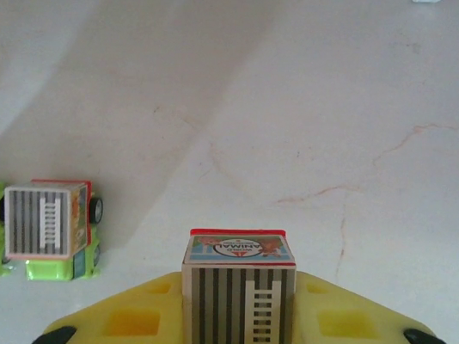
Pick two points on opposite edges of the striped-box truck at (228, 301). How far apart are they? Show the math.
Actual size ~ 2.5 cm
Opposite edges: (183, 301), (293, 301)
Size in pixels = 293 - 183 = 110 px
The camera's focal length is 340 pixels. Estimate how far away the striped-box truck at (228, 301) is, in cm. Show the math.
Distance = focal length * actual size / size in pixels = 340 * 2.5 / 110 = 7.7 cm
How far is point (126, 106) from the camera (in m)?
0.170
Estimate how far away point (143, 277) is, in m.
0.175
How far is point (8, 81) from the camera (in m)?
0.166
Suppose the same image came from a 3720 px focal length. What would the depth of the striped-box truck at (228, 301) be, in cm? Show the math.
Distance = focal length * actual size / size in pixels = 3720 * 2.5 / 110 = 84.5 cm
